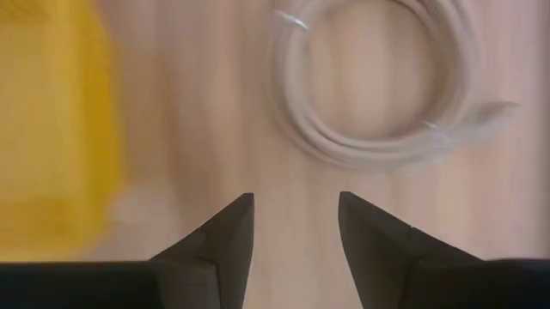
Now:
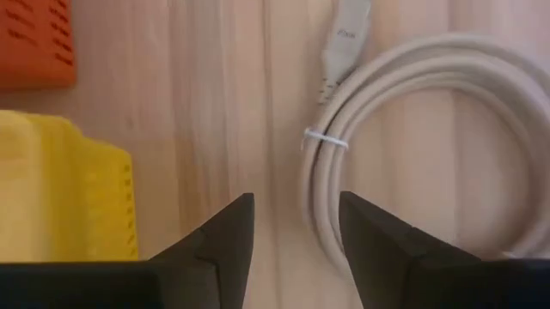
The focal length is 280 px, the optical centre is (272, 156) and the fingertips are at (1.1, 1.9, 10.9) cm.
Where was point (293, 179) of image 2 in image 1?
[266, 69]
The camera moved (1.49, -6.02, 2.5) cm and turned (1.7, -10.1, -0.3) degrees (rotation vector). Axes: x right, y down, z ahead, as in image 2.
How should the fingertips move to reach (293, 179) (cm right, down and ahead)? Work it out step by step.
In image 1: (266, 69)
Lens distortion: small
Without the rotation = (266, 69) rotated by (-1.7, 10.1, 0.3) degrees = (316, 77)
Shift in y = 77 − 179 = -102 px
Pixels from centre = 77 − 156 = -79 px
Depth = (focal length × move down − pixels from centre × move ahead) ÷ shift = (280 × (-6.02) − (-79) × 2.5) ÷ (-102) = (-1685.6 − (-197.5)) ÷ (-102) = -1488.1 ÷ (-102) = 14.6 cm
Right of the camera = (x − centre x) × depth ÷ focal length = (293 − 272) × 14.6 ÷ 280 = 1.1 cm
Down from the camera = (y − centre y) × depth ÷ focal length = (179 − 156) × 14.6 ÷ 280 = 1.2 cm
Offset = (right, down, depth) − fingertips = (1.1, 1.2, 14.6) − (1.1, 1.9, 10.9) = (0.0, -0.7, 3.7) cm
Between the fingers? no
